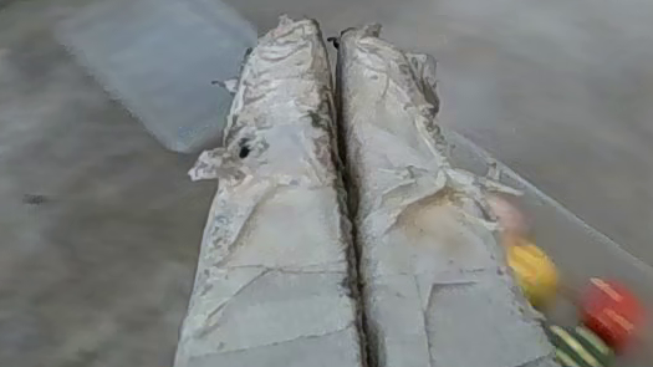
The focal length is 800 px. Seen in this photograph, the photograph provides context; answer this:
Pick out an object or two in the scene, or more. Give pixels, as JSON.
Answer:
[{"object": "yellow die", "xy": [531, 271]}, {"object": "green striped ball", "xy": [581, 358]}]

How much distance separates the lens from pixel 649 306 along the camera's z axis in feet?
2.52

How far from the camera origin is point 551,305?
772mm

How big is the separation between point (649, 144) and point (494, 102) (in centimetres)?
16.9

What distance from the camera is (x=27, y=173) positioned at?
86.1 centimetres

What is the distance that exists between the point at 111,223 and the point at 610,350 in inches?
19.21

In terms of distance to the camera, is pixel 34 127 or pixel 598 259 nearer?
pixel 598 259

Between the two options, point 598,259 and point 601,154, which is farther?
point 601,154

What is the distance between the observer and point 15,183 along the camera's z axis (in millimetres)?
853

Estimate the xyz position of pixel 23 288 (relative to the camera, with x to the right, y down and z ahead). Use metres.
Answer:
(-0.304, 0.104, 0.785)

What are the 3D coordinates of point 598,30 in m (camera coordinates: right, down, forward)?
(0.329, -0.189, 0.990)

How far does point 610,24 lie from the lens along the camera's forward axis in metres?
0.99

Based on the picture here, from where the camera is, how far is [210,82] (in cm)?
93.1

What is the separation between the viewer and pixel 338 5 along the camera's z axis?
3.310 feet

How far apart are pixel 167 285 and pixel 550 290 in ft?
1.19

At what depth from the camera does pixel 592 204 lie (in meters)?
0.85

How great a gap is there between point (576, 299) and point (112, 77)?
1.851ft
